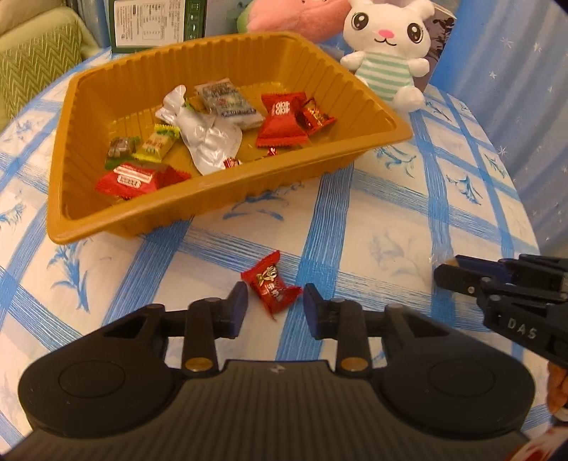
Give me the depth of the spot at pixel (312, 245).
1) 0.20 m 2) 0.06 m 3) 0.11 m
Answer: 1
Judging by depth only, is the spot at pixel (264, 9) nearer to the viewer than the spot at pixel (95, 308)?
1) Yes 2) No
Answer: 2
Between the spot at pixel (147, 290) and the spot at pixel (350, 261), which is nearer the lens?
1) the spot at pixel (350, 261) 2) the spot at pixel (147, 290)
Answer: 2
Distance between the spot at pixel (264, 9) and the spot at pixel (417, 220) please
1) 0.66 m 2) 0.12 m 3) 0.38 m 4) 0.21 m
Answer: 3
Range to the spot at pixel (340, 137)?
1) 0.25 m 2) 0.60 m 3) 0.39 m 4) 0.16 m
Answer: 1
Tell me how far into the scene the spot at pixel (417, 220) sits, measured from the camera.
1) 0.43 m 2) 0.23 m 3) 0.12 m
Answer: 2
